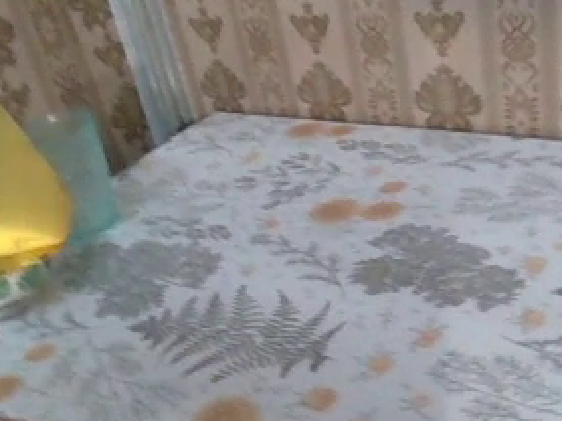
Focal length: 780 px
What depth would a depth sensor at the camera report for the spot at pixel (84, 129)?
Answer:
65.5 cm
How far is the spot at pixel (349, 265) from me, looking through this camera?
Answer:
55.5 cm
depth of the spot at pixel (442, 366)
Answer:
43.9 cm
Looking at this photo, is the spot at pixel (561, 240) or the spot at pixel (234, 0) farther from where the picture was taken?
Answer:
the spot at pixel (234, 0)
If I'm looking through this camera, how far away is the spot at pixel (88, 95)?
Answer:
86.5 cm
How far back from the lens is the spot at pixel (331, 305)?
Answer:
51.7 cm
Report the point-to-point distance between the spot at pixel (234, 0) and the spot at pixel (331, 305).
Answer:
42.1 cm
